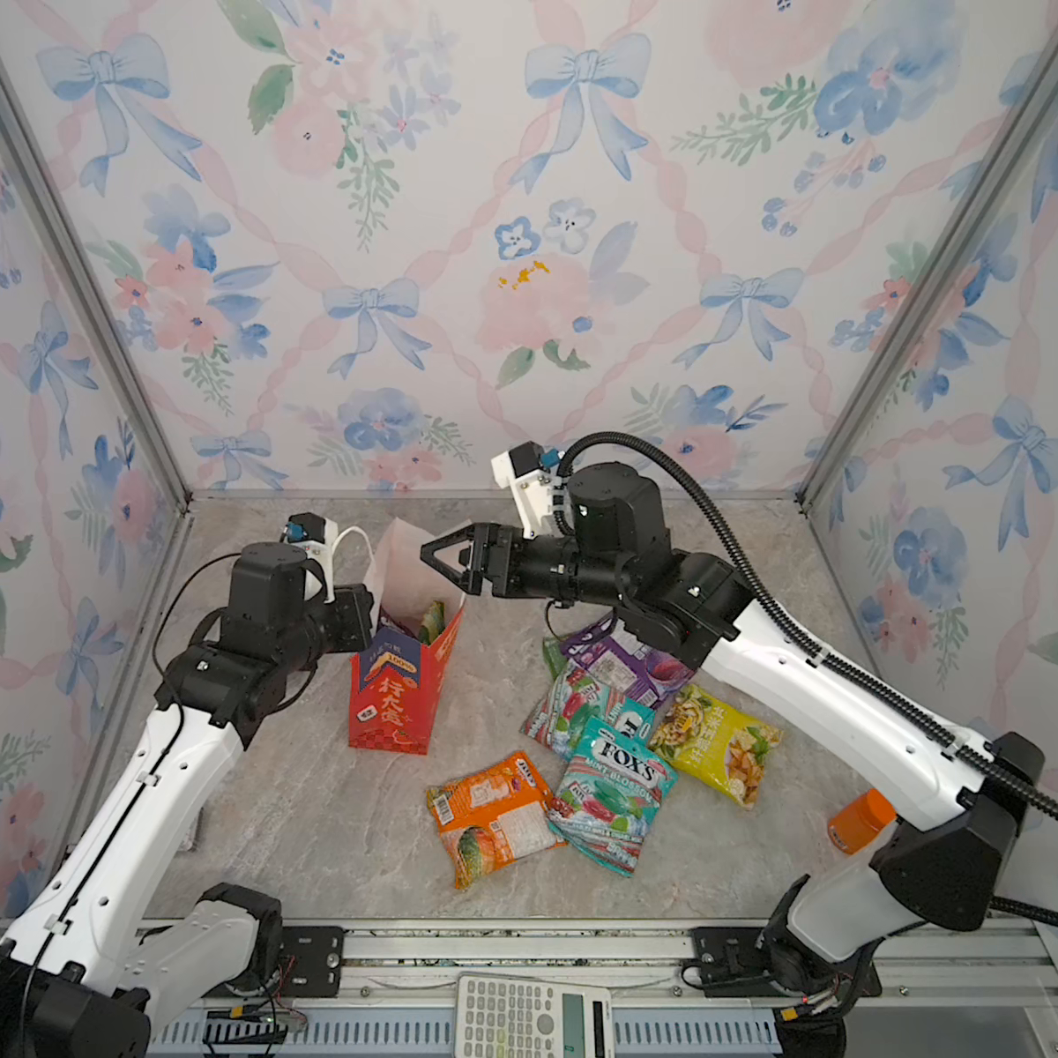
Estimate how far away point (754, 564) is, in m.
1.132
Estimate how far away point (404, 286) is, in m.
0.967
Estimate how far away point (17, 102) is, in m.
0.776
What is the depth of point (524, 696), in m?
0.971
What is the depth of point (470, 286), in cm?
96.7
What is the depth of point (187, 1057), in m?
0.710
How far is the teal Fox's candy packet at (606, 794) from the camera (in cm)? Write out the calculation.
Physical size ≈ 17.8 cm
Edges: (580, 855), (633, 732)
Apparent size = √((633 - 580)² + (855 - 732)²) = 134 px
Focal length ≈ 660 px
Distance from the camera = focal length × physical size / apparent size = 660 × 17.8 / 134 = 87.7 cm
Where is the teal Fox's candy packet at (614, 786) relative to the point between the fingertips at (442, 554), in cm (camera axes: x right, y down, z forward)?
21.8, 29.8, 18.0
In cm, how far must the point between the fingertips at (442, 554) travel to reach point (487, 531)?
10.0
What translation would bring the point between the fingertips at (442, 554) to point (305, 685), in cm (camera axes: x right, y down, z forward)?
-13.9, 13.4, -0.3
